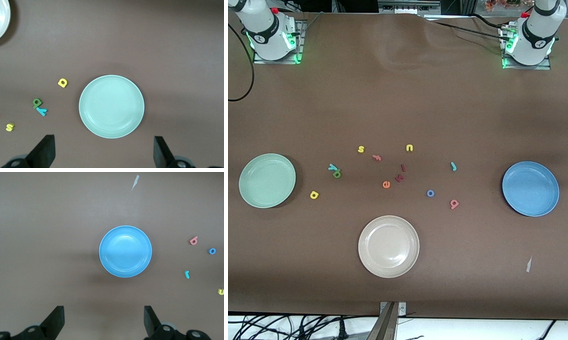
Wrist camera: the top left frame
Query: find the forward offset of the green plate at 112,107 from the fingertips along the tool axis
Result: Looks like 0.365m.
